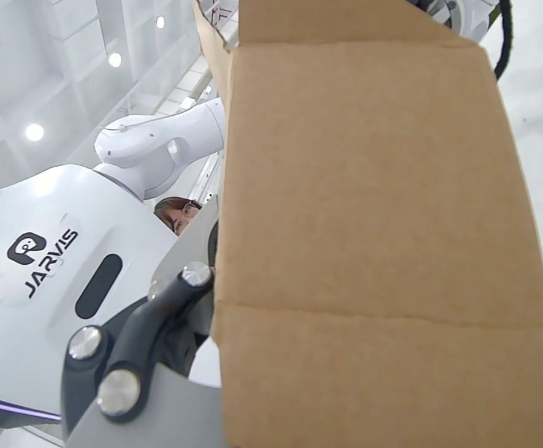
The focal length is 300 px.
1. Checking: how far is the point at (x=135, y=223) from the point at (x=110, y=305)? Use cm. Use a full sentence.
The distance separating the point at (x=135, y=223) and the point at (x=110, y=305) is roughly 9.8 cm.
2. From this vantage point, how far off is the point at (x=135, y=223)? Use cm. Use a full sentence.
The range from the camera to the point at (x=135, y=223) is 34.2 cm.
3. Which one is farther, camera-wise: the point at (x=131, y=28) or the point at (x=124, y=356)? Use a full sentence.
Between the point at (x=131, y=28) and the point at (x=124, y=356), the object deeper in the scene is the point at (x=131, y=28).
